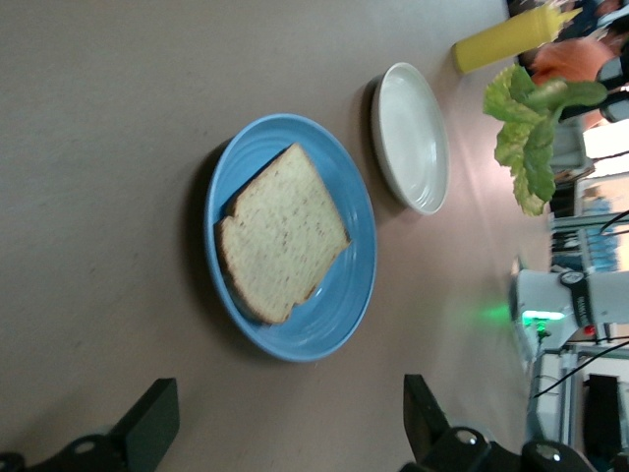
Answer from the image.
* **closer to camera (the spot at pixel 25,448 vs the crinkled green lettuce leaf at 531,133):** spot at pixel 25,448
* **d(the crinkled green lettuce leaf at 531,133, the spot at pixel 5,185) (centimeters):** 49.8
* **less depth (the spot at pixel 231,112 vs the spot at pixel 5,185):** spot at pixel 5,185
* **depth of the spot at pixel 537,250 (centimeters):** 119.6
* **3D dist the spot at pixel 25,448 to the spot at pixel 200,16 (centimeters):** 29.2
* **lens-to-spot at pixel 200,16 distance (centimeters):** 28.6
